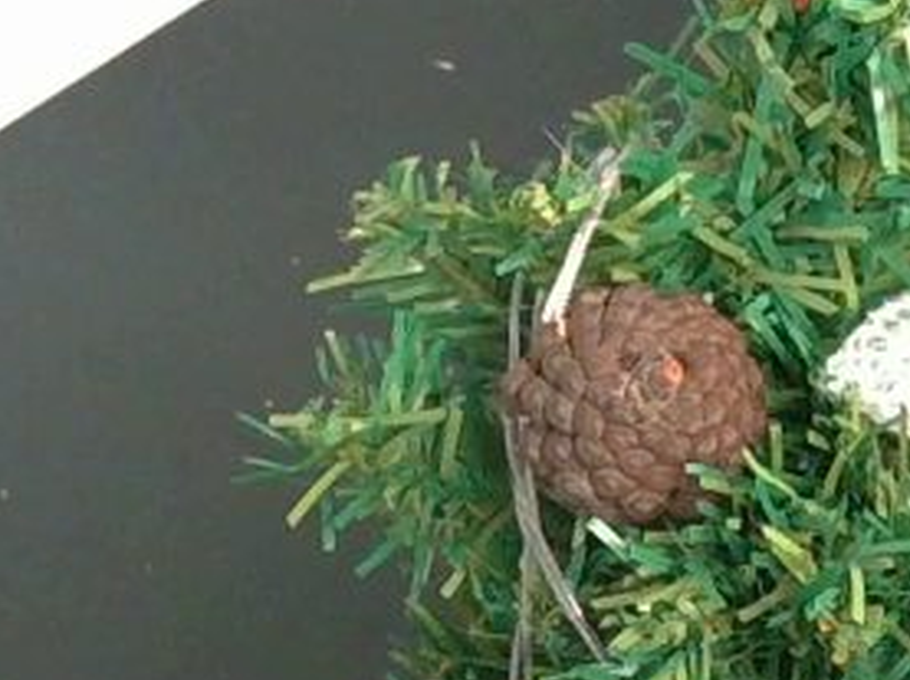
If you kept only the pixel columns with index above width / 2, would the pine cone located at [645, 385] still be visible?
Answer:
yes
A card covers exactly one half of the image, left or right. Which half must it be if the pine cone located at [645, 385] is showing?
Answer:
left
